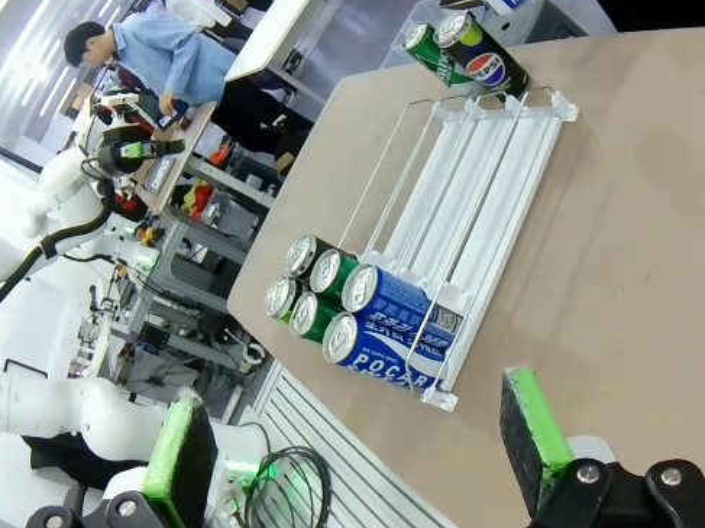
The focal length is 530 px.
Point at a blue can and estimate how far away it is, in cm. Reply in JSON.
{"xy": [378, 297], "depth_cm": 50.3}
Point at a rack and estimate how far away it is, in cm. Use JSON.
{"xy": [445, 232], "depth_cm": 67.1}
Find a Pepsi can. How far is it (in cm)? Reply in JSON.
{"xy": [461, 36], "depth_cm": 61.0}
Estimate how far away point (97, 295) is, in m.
2.941
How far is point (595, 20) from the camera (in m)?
1.921
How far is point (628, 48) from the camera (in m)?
0.567
